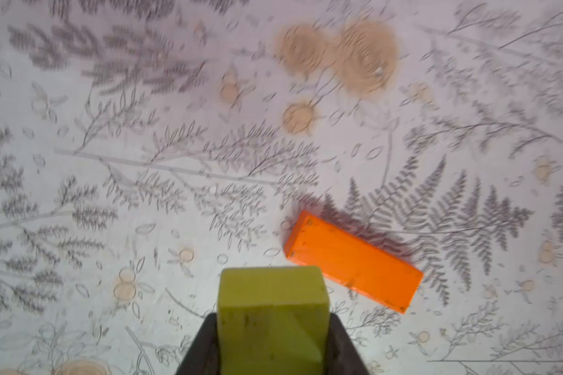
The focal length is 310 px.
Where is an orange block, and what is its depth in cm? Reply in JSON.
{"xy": [349, 260], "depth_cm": 18.8}
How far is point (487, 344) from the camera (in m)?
0.225
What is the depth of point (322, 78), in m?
0.190
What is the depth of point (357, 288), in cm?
19.2
